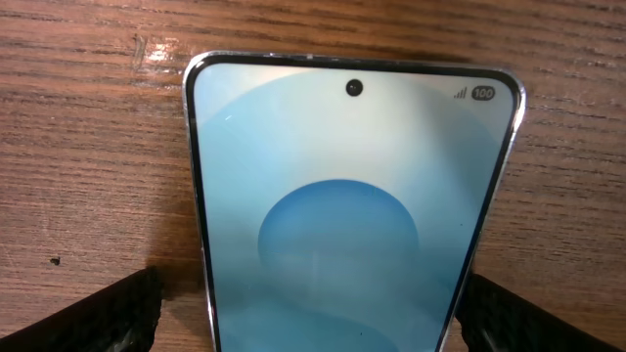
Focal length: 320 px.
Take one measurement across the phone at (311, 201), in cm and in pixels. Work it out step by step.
True size ≈ 7.1 cm
Endpoints: (197, 201), (489, 201)
Size in the image = 489 - 197 = 292 px
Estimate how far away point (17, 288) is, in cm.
9.8
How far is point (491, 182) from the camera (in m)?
0.075
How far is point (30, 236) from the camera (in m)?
0.090
